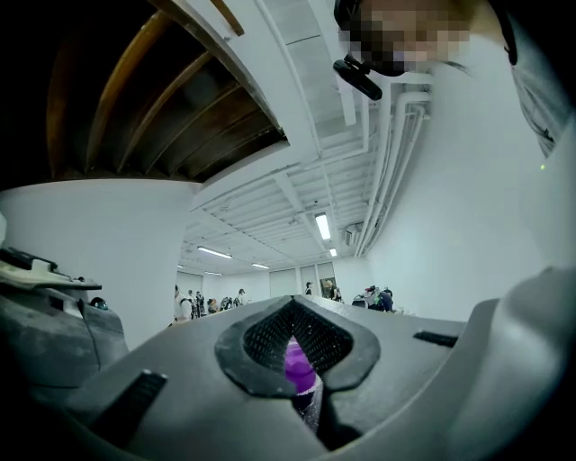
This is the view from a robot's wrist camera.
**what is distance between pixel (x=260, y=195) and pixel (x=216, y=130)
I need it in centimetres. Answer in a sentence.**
It's about 136.0 cm.

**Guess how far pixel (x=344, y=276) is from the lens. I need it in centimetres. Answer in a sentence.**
It's about 457.9 cm away.

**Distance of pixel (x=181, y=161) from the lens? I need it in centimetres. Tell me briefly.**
Approximately 101.6 cm.

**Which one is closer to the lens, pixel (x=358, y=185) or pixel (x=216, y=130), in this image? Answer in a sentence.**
It's pixel (x=216, y=130).

